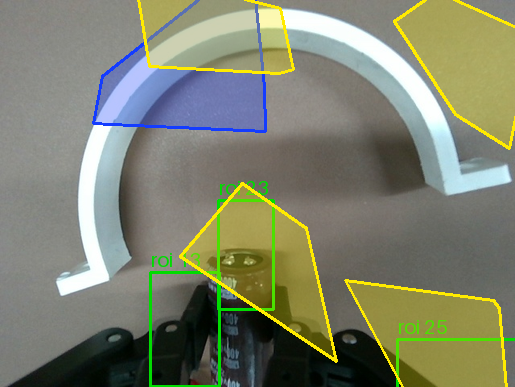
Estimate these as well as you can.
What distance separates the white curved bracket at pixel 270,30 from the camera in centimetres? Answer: 11.9 cm
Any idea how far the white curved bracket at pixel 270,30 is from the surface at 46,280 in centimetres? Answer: 16.5 cm
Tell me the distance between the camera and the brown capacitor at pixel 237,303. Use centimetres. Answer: 13.2 cm
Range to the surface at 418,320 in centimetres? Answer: 16.0 cm
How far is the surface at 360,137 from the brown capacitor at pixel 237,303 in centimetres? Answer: 9.3 cm
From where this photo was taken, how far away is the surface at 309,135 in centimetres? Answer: 14.6 cm
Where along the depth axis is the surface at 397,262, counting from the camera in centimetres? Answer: 15.5 cm
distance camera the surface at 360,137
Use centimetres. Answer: 14.5 cm
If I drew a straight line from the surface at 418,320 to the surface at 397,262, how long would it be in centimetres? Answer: 3.4 cm
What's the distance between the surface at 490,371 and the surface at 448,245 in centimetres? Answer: 7.5 cm
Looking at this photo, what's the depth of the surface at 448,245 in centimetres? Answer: 15.3 cm
